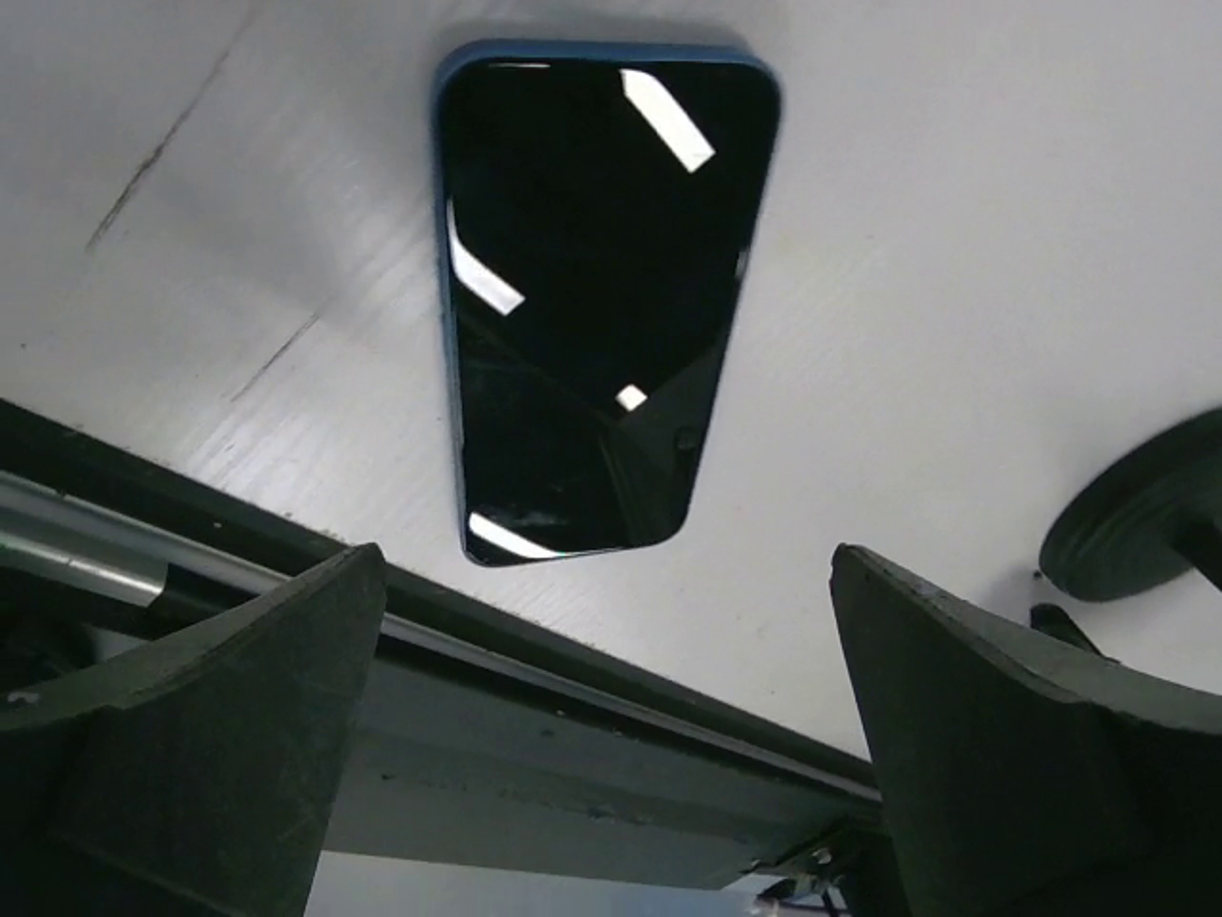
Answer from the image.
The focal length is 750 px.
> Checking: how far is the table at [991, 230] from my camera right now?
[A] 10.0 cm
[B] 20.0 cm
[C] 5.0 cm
[B] 20.0 cm
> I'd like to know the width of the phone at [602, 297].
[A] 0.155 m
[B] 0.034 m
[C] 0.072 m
[C] 0.072 m
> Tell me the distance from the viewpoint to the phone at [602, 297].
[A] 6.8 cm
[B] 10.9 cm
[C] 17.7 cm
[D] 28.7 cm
[C] 17.7 cm
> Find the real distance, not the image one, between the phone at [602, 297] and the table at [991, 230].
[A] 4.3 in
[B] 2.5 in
[A] 4.3 in
